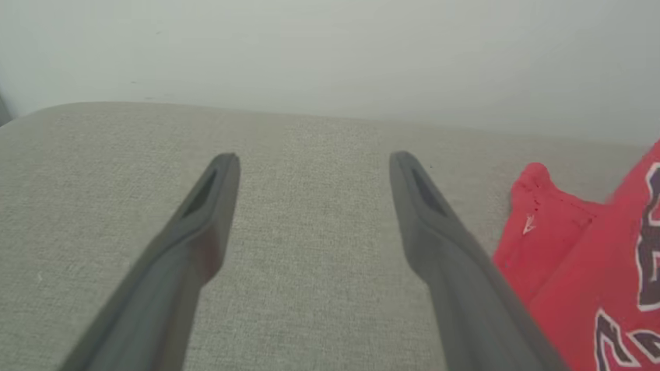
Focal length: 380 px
In camera coordinates, the spot at pixel (262, 55) has a depth of 59.9 cm.
Measured from the camera, the spot at pixel (293, 43) is 58.3 cm away.
Looking at the spot at pixel (584, 58) and the spot at pixel (215, 294), the one further back is the spot at pixel (584, 58).
